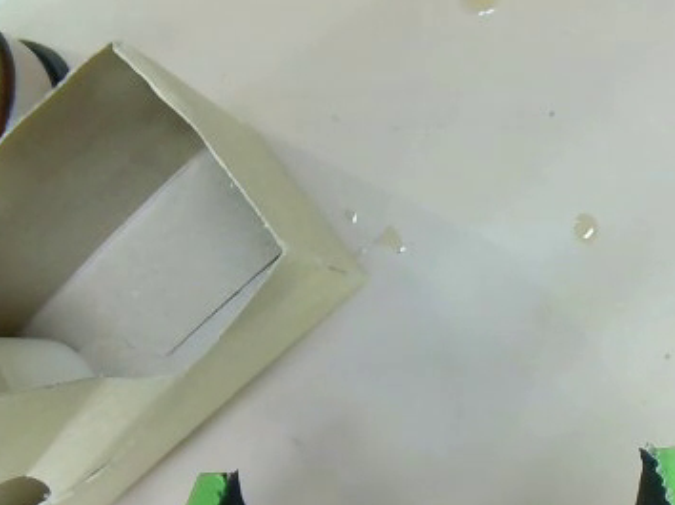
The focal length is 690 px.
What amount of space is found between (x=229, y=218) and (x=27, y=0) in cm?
17.0

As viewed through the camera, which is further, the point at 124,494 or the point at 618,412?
the point at 124,494

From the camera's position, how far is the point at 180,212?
0.271 meters

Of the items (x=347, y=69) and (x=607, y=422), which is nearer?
(x=607, y=422)

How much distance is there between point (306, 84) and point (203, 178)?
0.054 meters

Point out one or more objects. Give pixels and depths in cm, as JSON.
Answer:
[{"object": "small brown cardboard carrier", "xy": [111, 324], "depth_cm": 27.4}]

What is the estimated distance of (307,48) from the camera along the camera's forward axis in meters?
0.265

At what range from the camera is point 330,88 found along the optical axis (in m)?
0.260

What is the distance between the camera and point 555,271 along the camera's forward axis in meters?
0.229

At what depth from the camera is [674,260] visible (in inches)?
8.59

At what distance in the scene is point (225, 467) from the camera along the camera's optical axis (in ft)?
0.831

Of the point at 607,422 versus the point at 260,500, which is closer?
the point at 607,422

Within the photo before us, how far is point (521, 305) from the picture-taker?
0.758ft

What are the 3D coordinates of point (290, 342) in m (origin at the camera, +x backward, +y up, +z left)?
(-0.244, -0.032, 0.017)

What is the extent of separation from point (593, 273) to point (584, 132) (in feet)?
0.167

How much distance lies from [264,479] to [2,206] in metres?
0.135

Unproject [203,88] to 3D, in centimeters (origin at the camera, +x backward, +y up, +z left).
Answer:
(-27.6, 6.7, 5.6)

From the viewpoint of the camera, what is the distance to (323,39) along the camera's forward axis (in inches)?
10.40
